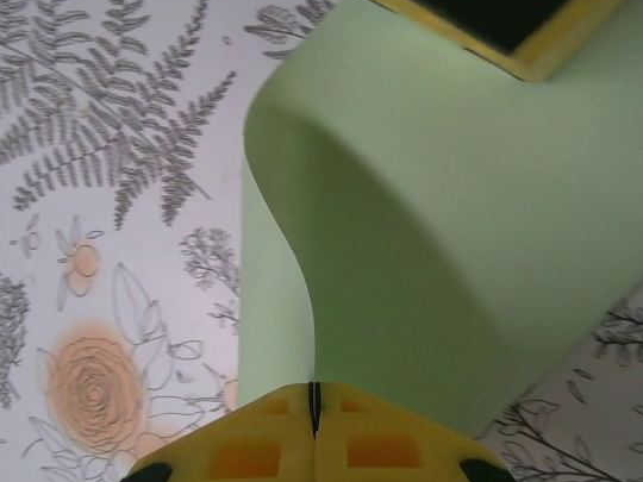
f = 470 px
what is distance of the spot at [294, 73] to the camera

12.6 cm

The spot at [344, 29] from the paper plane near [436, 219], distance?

5.6 cm

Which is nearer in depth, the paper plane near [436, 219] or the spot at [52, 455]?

The paper plane near [436, 219]

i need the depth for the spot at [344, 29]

12.2 cm

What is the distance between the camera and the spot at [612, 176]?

10.2 cm

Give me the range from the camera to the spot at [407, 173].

11.6 cm

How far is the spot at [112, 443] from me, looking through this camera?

14.9 cm

